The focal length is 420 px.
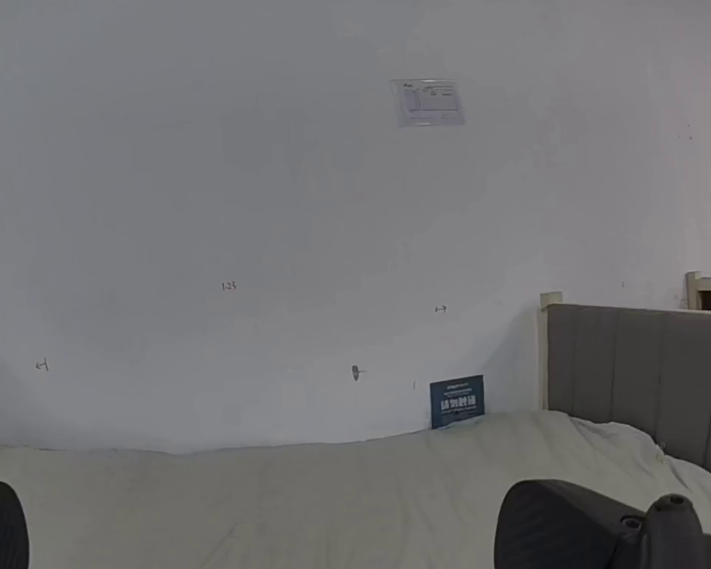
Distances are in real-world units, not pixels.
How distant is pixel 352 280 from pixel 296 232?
20.9 cm

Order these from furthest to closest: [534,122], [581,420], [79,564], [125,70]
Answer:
1. [534,122]
2. [125,70]
3. [581,420]
4. [79,564]

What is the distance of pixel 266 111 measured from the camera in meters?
1.183

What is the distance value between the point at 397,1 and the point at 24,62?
4.441 feet

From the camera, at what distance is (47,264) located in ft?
3.488

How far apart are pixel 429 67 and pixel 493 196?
45.9cm

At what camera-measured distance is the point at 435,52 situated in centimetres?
127.1

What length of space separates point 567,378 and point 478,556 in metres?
0.675

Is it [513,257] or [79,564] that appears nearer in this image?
[79,564]

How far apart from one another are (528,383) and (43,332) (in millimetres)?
1561

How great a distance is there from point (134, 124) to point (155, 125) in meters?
0.072

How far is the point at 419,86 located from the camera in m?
1.261

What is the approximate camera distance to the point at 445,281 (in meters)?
1.258

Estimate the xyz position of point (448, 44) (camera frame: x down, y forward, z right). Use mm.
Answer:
(-796, 1279, 350)

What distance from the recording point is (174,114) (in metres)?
1.138

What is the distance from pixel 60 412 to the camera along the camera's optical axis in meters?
1.055

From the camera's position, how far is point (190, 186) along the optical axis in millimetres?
1143

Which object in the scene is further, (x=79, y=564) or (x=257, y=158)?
(x=257, y=158)

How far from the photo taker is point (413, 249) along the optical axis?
1.244 m

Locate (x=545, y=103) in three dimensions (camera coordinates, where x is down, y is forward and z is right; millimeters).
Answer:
(-618, 1333, 694)

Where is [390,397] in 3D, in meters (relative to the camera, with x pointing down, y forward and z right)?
(0.328, 1.223, 0.111)

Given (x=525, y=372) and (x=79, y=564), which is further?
(x=525, y=372)

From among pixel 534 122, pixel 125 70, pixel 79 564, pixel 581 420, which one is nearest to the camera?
pixel 79 564
